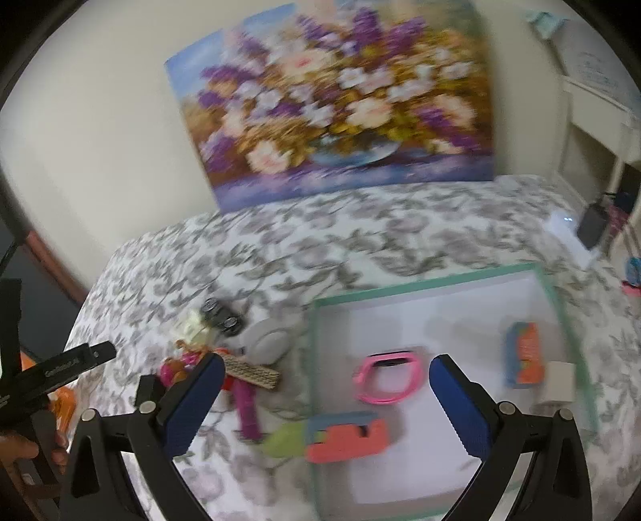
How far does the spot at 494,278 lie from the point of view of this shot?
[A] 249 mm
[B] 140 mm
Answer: A
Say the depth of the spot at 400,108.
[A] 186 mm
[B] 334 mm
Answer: B
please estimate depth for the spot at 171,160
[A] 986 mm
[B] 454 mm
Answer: B
